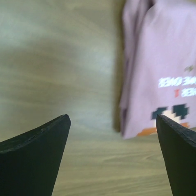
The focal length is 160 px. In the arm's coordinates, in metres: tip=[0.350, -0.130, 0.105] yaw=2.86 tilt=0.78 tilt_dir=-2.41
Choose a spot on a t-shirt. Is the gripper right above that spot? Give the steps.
T-shirt: at (183, 61)
Spot straight below the gripper: (84, 97)
Gap right in the picture ≈ 0.160 m
Gap up in the picture ≈ 0.049 m
Picture right, in the arm's axes = (cos(yaw), sin(yaw)) = (cos(2.86), sin(2.86)) = (-0.961, 0.278)
Picture up, in the arm's axes = (-sin(yaw), cos(yaw)) = (-0.278, -0.961)
Move = gap right × picture right + gap up × picture up = 0.160 × (-0.961, 0.278) + 0.049 × (-0.278, -0.961) = (-0.167, -0.003) m
New position = tip + move = (0.350, -0.130) + (-0.167, -0.003) = (0.183, -0.133) m
Distance to move = √((-0.167)² + (-0.003)²) = 0.167 m
Lined up (within 0.02 m)? 0.167 ≥ 0.02, so no
